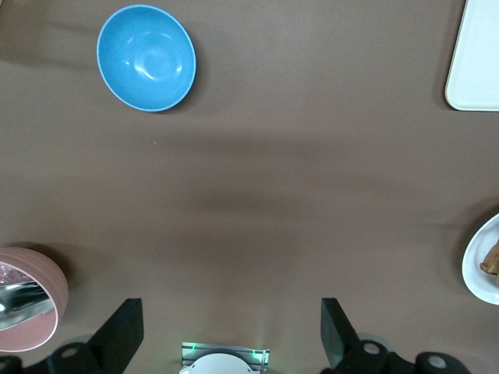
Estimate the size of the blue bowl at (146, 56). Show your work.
Physical size ≈ 13.4 cm
Edges: (112, 91), (180, 24)
Apparent size = √((180 - 112)² + (91 - 24)²) = 95 px
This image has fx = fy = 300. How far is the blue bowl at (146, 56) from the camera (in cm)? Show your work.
Distance from the camera = focal length × physical size / apparent size = 300 × 13.4 / 95 = 42.3 cm
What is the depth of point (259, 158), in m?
0.509
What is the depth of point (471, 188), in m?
0.525
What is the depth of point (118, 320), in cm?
12.6
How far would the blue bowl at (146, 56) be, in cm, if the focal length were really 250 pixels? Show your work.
Distance from the camera = focal length × physical size / apparent size = 250 × 13.4 / 95 = 35.3 cm
